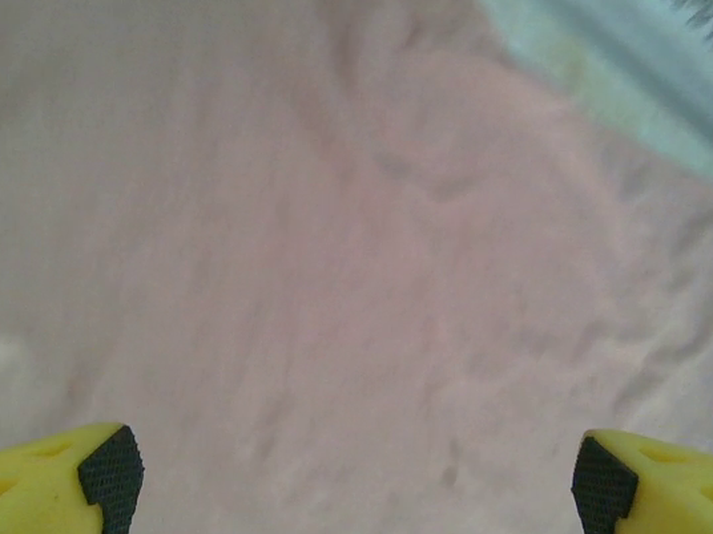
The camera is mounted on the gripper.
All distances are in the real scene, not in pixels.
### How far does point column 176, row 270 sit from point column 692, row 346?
approx. 41.7 cm

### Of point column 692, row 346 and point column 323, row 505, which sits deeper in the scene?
point column 692, row 346

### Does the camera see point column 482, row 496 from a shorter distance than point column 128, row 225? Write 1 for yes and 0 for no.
0

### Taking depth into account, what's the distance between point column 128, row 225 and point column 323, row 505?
approx. 15.8 cm

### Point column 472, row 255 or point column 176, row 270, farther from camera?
point column 472, row 255

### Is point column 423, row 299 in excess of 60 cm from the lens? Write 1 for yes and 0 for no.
0

